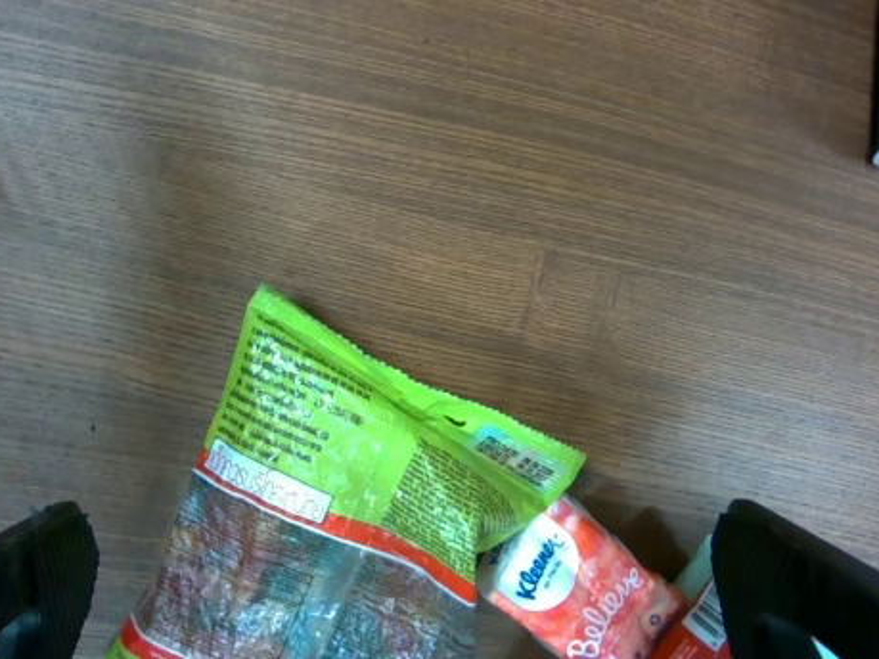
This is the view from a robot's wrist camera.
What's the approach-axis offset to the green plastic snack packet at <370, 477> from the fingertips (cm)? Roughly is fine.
10 centimeters
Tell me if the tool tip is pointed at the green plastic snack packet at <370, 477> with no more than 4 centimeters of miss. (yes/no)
no
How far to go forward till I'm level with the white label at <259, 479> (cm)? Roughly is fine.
10 centimeters
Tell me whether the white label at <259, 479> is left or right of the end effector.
left
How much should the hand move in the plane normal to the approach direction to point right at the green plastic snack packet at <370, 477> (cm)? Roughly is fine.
left 1 centimeter / down 8 centimeters
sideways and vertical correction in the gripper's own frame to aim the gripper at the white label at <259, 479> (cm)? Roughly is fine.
left 5 centimeters / down 8 centimeters
